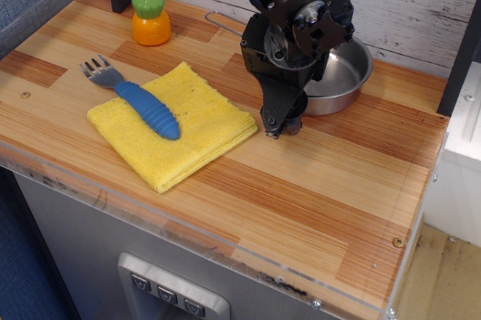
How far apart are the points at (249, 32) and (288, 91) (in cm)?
5.7
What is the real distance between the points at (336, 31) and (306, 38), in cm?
2.4
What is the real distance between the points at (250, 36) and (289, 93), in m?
0.06
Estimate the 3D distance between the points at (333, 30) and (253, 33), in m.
0.07
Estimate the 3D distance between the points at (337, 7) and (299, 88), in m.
0.08
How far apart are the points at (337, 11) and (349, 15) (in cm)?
1.0
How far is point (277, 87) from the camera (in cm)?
41.6
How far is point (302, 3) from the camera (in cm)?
28.9
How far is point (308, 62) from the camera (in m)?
0.37
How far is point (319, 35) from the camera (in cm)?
34.2
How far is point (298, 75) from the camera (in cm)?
39.0
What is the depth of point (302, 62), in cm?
37.2
